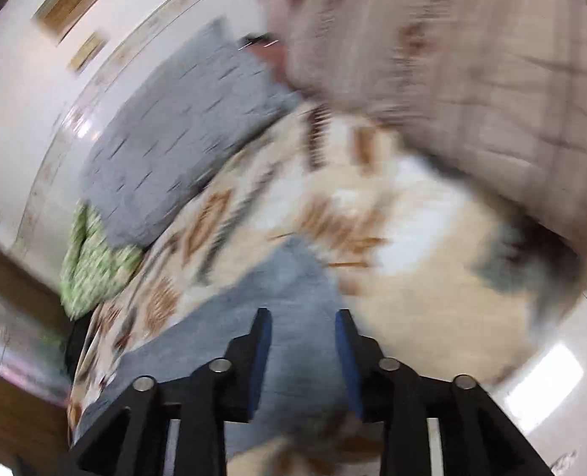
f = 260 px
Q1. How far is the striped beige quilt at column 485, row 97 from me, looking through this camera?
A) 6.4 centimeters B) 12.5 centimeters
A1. B

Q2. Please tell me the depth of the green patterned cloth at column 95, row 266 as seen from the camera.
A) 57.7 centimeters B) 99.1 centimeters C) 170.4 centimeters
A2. A

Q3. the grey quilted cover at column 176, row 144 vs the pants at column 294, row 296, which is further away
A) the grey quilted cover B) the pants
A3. A

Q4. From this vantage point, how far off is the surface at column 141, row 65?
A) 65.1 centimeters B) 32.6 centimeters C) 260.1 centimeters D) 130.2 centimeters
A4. A

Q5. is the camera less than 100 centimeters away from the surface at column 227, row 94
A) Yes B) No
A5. A

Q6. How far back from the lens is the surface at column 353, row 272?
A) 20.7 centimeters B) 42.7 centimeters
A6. A

